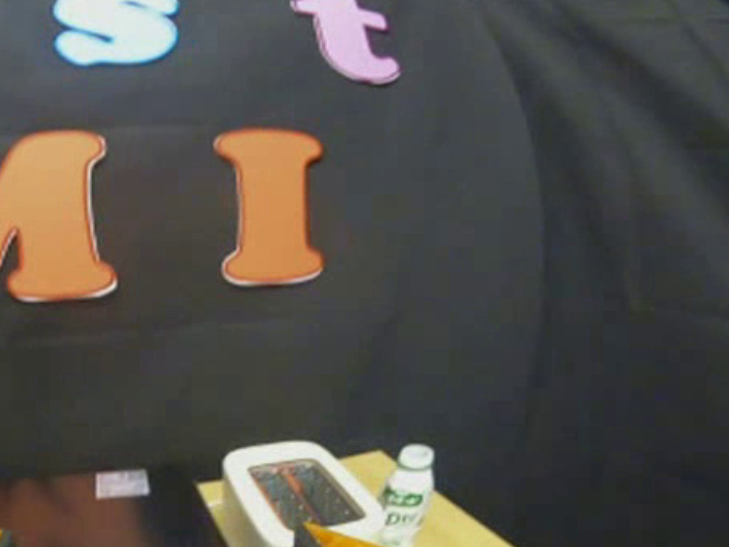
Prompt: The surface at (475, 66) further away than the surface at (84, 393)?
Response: Yes

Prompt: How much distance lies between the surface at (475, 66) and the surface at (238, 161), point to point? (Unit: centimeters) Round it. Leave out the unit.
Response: 57

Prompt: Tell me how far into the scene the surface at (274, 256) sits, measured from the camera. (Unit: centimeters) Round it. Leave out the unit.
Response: 77

